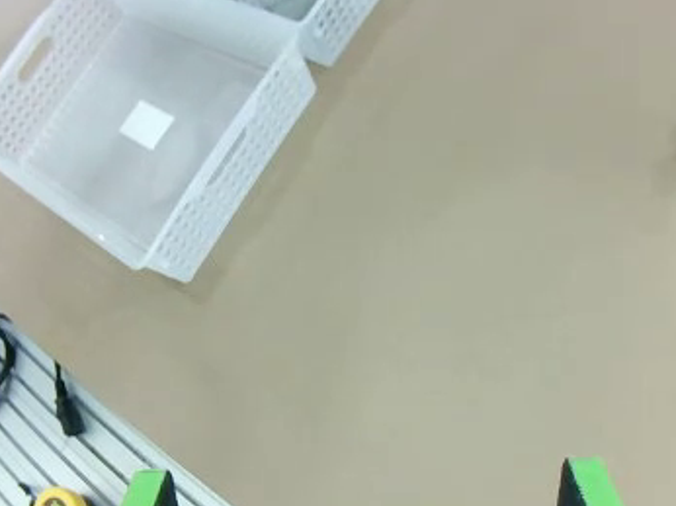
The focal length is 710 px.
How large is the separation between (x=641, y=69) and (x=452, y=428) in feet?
0.987

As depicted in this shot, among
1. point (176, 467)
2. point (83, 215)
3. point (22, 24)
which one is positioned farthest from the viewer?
point (22, 24)

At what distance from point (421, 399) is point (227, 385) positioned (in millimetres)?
147

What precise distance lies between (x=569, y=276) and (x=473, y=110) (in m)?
0.150

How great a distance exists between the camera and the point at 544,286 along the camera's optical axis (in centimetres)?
46.4

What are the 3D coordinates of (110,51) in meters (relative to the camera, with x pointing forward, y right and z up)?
(0.682, -0.232, 0.206)

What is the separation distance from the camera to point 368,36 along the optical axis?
582 millimetres

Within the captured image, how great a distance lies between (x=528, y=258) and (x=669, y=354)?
116 millimetres

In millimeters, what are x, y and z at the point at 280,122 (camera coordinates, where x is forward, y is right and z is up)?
(555, -46, 103)

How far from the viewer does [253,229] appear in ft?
1.821

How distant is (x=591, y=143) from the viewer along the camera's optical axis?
0.487 metres

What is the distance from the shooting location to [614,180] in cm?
47.2

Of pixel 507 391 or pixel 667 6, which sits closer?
pixel 507 391

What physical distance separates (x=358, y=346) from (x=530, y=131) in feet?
0.658

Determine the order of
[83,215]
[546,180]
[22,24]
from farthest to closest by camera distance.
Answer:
[22,24]
[83,215]
[546,180]

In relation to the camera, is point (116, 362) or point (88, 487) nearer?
point (116, 362)

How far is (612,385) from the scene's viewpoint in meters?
0.427

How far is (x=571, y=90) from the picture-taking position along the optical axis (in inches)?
19.88

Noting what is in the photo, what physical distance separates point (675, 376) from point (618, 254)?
0.091 meters

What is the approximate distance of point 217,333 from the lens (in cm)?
53.4

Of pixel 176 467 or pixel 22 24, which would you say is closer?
pixel 176 467

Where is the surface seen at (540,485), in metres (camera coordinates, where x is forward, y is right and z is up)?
(0.422, 0.128, -0.147)

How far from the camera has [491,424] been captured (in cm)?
44.5
